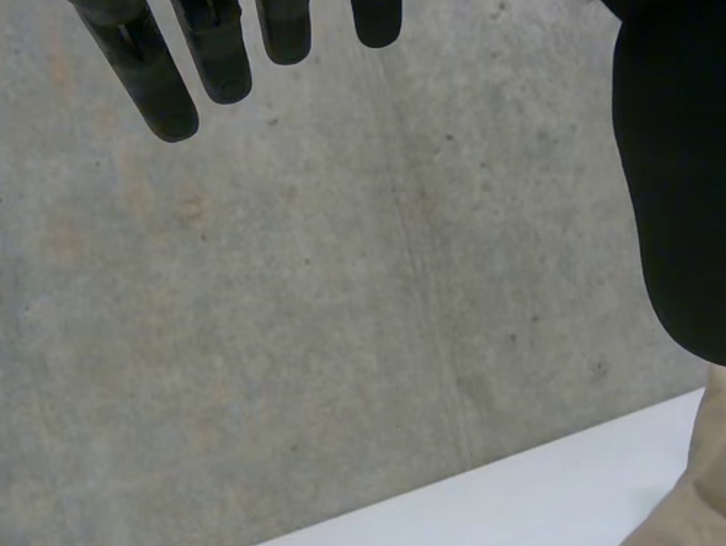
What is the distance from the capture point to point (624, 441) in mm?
701

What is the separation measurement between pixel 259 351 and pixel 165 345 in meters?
0.107

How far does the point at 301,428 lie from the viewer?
2.307 ft

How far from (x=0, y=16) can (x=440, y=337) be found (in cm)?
60.9

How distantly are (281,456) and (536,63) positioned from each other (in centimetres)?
59.3

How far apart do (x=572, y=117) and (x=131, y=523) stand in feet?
2.431

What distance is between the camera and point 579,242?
749 millimetres

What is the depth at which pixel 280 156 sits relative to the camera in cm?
68.1

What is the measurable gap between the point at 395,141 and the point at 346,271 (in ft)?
0.559

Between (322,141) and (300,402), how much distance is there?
31.6 centimetres

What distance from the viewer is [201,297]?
676 mm

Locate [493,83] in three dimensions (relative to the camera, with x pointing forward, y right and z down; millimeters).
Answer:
(719, 168, -243)

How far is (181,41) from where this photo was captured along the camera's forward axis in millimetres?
655

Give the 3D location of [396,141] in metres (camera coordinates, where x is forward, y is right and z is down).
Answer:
(0.703, 0.042, -0.162)

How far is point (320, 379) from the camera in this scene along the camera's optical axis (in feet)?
2.308

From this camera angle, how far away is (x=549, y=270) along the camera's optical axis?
744mm

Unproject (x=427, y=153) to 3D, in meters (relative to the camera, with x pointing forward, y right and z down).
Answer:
(0.710, 0.081, -0.149)

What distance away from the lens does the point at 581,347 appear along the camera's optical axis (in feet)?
2.484
